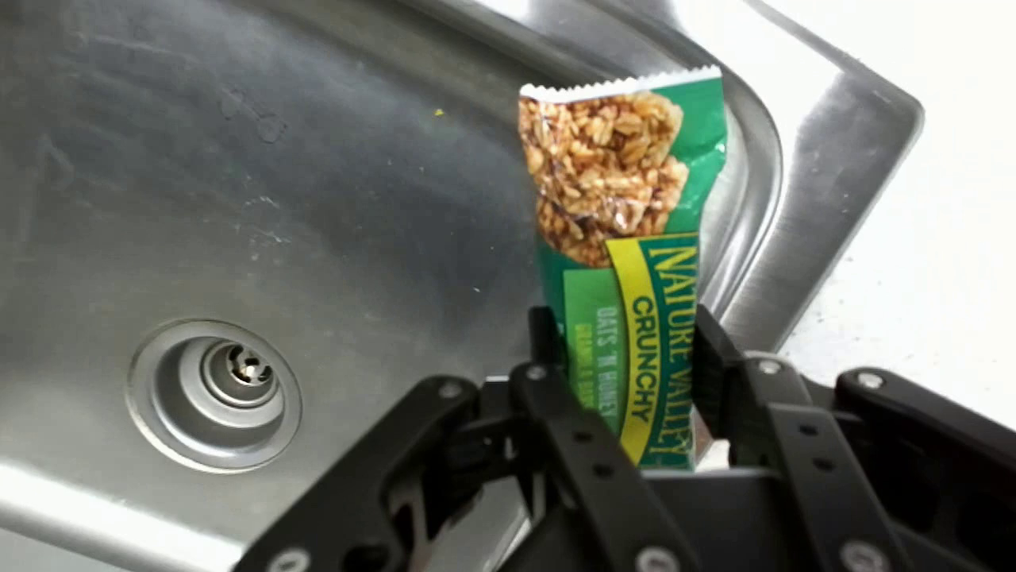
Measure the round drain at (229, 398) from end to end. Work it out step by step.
Real size ≈ 11.4 cm
Edge pixels: (129, 379), (300, 413)
Apparent size = √((300 - 129)² + (413 - 379)²) = 174 px
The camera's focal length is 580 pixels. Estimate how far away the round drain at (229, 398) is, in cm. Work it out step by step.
Depth = focal length · real size / apparent size = 580 · 11.4 / 174 = 38.0 cm
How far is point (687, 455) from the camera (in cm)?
15.9
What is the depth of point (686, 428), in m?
0.155
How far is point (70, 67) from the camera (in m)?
0.311
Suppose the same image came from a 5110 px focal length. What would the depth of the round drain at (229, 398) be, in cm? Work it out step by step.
Depth = focal length · real size / apparent size = 5110 · 11.4 / 174 = 334.8 cm
